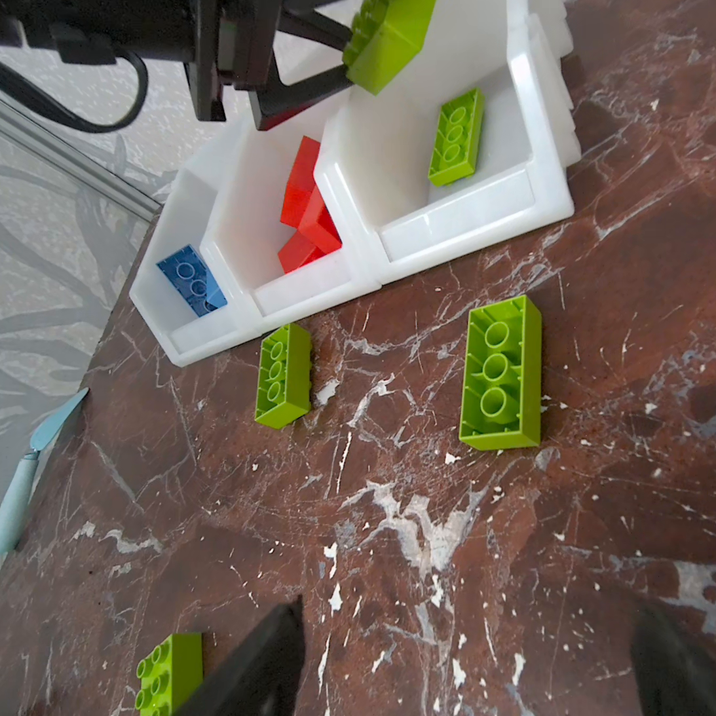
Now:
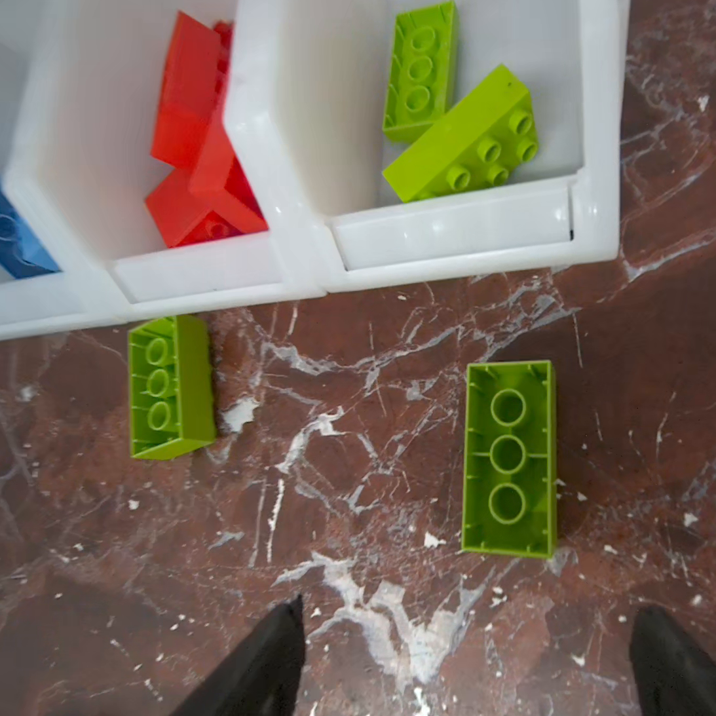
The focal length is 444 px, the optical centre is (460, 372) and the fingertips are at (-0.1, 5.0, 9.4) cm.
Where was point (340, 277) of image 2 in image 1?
[387, 268]
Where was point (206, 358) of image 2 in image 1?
[308, 357]
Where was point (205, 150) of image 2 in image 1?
[308, 206]
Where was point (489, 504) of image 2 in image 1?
[480, 405]
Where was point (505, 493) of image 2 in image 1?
[492, 395]
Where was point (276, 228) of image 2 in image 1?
[345, 240]
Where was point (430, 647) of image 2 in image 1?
[446, 541]
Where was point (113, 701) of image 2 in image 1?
[226, 611]
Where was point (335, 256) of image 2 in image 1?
[382, 252]
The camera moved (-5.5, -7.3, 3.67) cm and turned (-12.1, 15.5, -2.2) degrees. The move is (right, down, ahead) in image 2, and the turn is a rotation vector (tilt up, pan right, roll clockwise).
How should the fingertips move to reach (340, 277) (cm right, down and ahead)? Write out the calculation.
Match in image 1: (387, 268)
Lens distortion: small
With the camera's turn undone = (387, 268) rotated by (12.1, -15.5, 2.2) degrees = (249, 141)
Parallax in y = 141 − 277 = -136 px
Pixels from centre = 141 − 372 = -231 px
Depth = (focal length × move down − pixels from centre × move ahead) ÷ parallax = (444 × (-7.3) − (-231) × 3.67) ÷ (-136) = (-3241.2 − (-847.77)) ÷ (-136) = -2393.43 ÷ (-136) = 17.6 cm
Right of the camera ≈ -4.8 cm
Down from the camera ≈ -3.5 cm
Offset = (right, down, depth) − fingertips = (-4.8, -3.5, 17.6) − (-0.1, 5.0, 9.4) = (-4.7, -8.5, 8.2) cm
Would closing now pinch that exact spot? no
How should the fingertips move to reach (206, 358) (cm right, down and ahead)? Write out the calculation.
Match in image 1: (308, 357)
Lens distortion: small
With the camera's turn undone = (308, 357) rotated by (12.1, -15.5, 2.2) degrees = (150, 241)
Parallax in y = 241 − 358 = -117 px
Pixels from centre = 241 − 372 = -131 px
Depth = (focal length × move down − pixels from centre × move ahead) ÷ parallax = (444 × (-7.3) − (-131) × 3.67) ÷ (-117) = (-3241.2 − (-480.77)) ÷ (-117) = -2760.43 ÷ (-117) = 23.6 cm
Right of the camera = (x − centre x) × depth ÷ focal length = (206 − 460) × 23.6 ÷ 444 = -13.5 cm
Down from the camera = (y − centre y) × depth ÷ focal length = (358 − 372) × 23.6 ÷ 444 = -0.7 cm
Offset = (right, down, depth) − fingertips = (-13.5, -0.7, 23.6) − (-0.1, 5.0, 9.4) = (-13.4, -5.7, 14.2) cm
Would closing now pinch that exact spot? no
